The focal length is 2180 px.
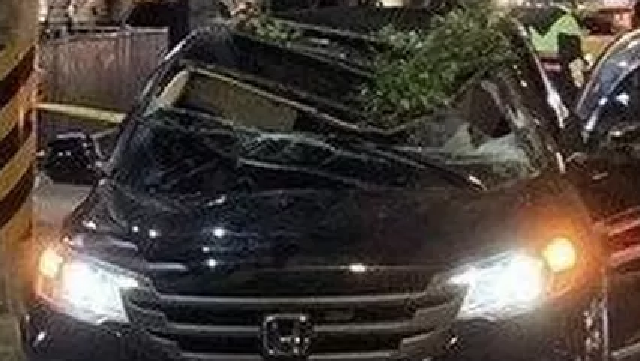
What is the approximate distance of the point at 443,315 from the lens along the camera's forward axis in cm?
656

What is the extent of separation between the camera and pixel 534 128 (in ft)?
26.2

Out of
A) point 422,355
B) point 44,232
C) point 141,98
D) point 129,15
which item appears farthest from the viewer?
point 129,15

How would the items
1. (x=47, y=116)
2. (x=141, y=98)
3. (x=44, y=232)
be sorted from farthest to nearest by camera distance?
(x=47, y=116) → (x=44, y=232) → (x=141, y=98)

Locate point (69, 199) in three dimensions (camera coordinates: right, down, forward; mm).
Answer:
(-1878, 142, 16391)

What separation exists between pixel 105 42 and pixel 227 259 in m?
15.1

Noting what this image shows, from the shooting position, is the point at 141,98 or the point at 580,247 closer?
the point at 580,247

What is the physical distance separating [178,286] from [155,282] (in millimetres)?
88

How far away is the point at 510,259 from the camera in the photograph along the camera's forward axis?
21.9 feet

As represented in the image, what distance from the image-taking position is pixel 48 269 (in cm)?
710

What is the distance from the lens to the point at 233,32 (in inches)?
347

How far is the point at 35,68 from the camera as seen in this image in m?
11.7

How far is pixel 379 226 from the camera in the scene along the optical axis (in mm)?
6786

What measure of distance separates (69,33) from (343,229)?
50.8 feet

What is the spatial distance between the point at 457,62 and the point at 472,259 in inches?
68.3

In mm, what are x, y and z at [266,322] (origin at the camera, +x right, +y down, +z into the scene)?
(-161, 428, 6559)

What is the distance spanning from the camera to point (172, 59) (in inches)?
336

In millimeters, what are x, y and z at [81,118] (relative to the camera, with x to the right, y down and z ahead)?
(-1887, -493, 17318)

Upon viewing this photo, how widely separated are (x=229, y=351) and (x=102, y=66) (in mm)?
15049

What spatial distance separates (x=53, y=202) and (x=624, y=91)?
6.24 metres

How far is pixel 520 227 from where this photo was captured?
6.83 m

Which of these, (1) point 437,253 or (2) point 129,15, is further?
(2) point 129,15
